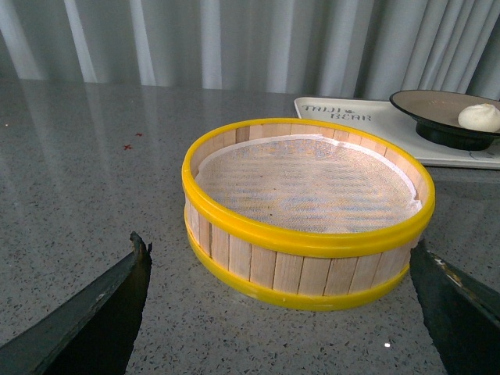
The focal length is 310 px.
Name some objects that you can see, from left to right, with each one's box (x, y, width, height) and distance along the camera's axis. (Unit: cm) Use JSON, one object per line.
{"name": "round yellow wooden basket", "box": [182, 118, 253, 192], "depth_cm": 21.3}
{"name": "white rectangular tray", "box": [295, 98, 205, 72], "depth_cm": 61.1}
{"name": "white bun", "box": [458, 104, 42, 28], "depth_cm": 45.4}

